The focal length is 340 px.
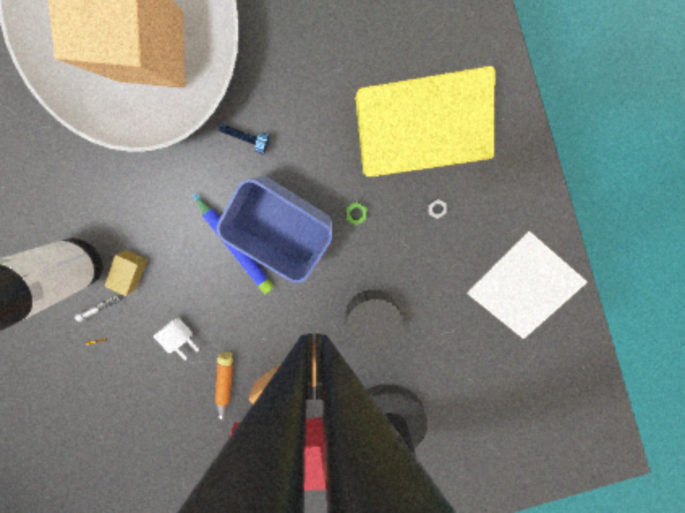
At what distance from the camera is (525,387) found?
1.334 feet

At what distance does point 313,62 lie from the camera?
0.305 meters

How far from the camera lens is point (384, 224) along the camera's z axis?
1.141 feet

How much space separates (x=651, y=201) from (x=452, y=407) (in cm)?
104.0

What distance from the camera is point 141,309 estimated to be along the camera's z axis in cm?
36.4

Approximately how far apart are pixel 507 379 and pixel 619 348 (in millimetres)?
1067

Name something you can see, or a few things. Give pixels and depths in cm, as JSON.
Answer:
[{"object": "cap", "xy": [373, 319], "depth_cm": 34.7}, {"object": "bolt", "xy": [248, 138], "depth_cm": 30.8}, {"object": "nut", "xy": [361, 217], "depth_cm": 33.5}, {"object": "box", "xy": [114, 21], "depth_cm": 21.9}, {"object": "bin", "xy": [276, 228], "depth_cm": 34.2}, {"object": "sponge", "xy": [426, 122], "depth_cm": 29.2}]

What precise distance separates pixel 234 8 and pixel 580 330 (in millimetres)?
454

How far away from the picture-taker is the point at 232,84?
30.6 centimetres

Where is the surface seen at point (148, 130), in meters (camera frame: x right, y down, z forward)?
(-0.179, -0.115, 0.295)

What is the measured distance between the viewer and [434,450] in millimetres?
429

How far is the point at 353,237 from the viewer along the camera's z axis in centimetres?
35.0

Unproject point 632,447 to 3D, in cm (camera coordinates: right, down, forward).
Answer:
(34.5, 23.1, 43.4)

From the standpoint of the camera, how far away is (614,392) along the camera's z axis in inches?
16.21
